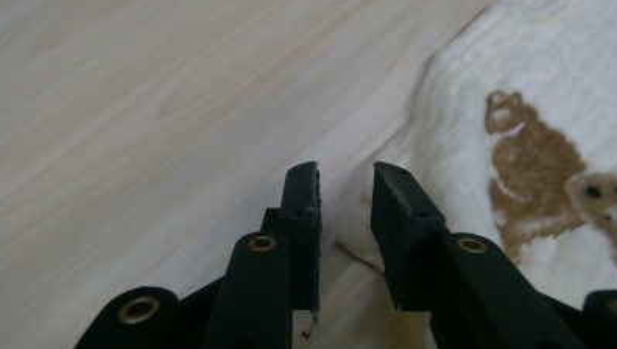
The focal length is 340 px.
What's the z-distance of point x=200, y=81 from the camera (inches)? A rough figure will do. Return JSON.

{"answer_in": 6}

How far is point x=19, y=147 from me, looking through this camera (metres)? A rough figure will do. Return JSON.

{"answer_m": 0.14}

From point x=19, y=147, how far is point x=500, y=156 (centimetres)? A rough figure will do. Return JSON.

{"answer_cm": 19}

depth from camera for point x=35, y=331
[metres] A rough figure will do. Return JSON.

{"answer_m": 0.11}

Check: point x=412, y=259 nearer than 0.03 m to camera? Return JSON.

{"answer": false}

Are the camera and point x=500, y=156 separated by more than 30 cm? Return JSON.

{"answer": false}

